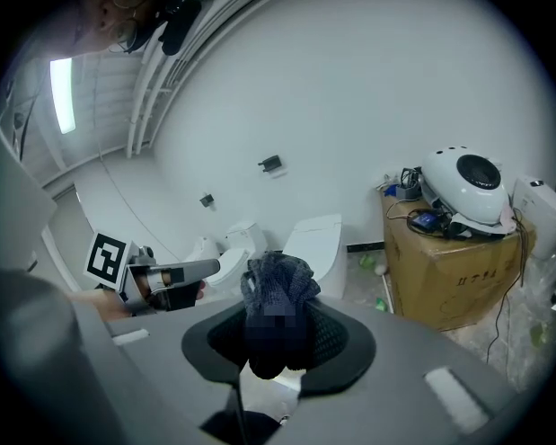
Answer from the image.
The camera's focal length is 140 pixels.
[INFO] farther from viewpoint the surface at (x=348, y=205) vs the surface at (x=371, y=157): the surface at (x=348, y=205)
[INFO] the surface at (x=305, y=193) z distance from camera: 1203 mm
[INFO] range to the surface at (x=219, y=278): 1044 mm
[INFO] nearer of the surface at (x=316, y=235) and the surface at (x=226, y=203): the surface at (x=316, y=235)
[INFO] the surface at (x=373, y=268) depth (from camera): 1020 mm
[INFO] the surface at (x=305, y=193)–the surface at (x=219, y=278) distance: 1054 mm
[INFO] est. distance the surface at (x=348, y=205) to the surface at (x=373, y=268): 602 mm
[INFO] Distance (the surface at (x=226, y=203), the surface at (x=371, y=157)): 1611 mm
